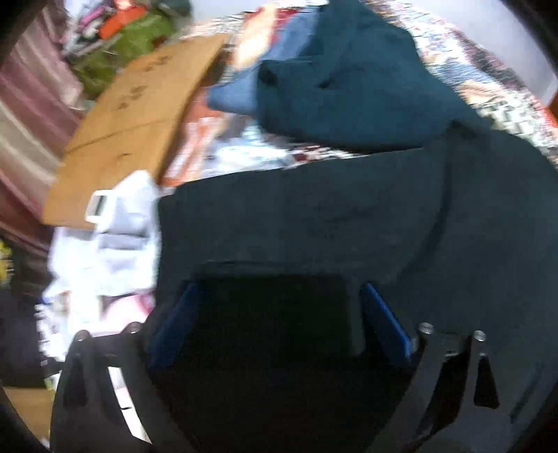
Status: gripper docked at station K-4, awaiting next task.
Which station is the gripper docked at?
The gripper is docked at station K-4.

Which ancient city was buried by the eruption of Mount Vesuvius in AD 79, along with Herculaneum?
Pompeii was buried by that eruption.

Say which is more distant from the camera: the point at (123, 164) or the point at (204, 124).
The point at (204, 124).

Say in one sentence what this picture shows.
A gripper's two dark fingers reach toward a large piece of dark fabric lying on a surface covered with patterned cloth and other items.

From where the camera sits, does the point at (266, 63) lie nearer than the point at (140, 114)?
Yep.

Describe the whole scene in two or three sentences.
A large dark cloth fills much of the view, spread over a brightly patterned fabric. A flat brown item and something white lie to its left, with more blue fabric at the top. Two dark gripper fingers with exposed screws come in from the bottom edge.

I'd like to know the distance between the point at (140, 114) and the point at (123, 164). Roughly is fine. Write numbers in words.
Ten centimetres.

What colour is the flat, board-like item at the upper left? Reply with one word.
Brown

